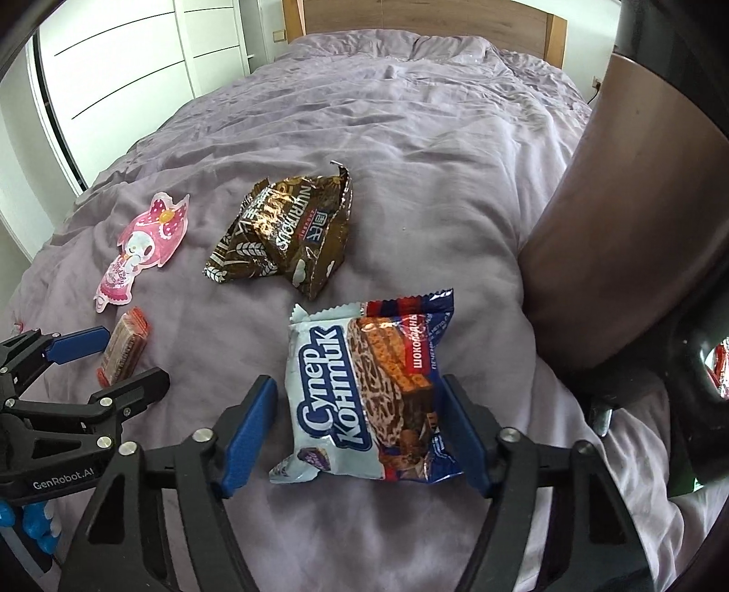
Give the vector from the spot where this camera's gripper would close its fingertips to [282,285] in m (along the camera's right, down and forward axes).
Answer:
(-0.043, -0.047, 0.025)

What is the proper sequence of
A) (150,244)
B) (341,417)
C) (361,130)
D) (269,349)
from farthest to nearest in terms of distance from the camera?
1. (361,130)
2. (150,244)
3. (269,349)
4. (341,417)

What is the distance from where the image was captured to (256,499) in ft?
0.309

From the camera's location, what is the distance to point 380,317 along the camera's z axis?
114 millimetres

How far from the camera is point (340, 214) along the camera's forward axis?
6.09 inches

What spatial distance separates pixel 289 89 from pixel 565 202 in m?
0.470

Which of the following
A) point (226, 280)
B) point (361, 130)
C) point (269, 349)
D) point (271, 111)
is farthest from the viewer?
point (271, 111)

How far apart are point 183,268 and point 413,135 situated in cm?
23.6

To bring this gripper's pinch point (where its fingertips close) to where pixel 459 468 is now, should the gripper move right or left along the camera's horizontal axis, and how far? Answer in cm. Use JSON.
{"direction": "right", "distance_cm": 3.8}

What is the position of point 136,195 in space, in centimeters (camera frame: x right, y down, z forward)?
(-23.9, -11.9, 21.8)

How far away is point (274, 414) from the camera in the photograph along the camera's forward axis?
4.39 inches

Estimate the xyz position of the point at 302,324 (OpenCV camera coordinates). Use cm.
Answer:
(-2.2, 0.8, 11.4)

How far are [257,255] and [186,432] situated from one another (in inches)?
4.09

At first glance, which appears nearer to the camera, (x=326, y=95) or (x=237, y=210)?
(x=237, y=210)

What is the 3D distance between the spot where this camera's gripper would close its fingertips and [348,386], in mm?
35

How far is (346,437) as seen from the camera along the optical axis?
87mm

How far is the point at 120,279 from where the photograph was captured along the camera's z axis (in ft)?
0.524

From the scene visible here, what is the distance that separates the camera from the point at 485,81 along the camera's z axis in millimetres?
460

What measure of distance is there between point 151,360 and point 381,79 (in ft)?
1.691

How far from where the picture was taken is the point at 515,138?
256mm

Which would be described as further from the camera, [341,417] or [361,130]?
[361,130]

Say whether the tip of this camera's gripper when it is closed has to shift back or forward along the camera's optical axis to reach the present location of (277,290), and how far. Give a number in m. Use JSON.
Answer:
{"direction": "forward", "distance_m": 0.023}

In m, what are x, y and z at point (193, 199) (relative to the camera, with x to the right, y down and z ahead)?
(-0.144, -0.093, 0.206)

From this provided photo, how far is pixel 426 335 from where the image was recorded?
0.354ft

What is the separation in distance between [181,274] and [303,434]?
0.140 meters

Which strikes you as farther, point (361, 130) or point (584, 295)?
point (361, 130)

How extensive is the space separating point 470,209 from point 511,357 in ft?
0.324
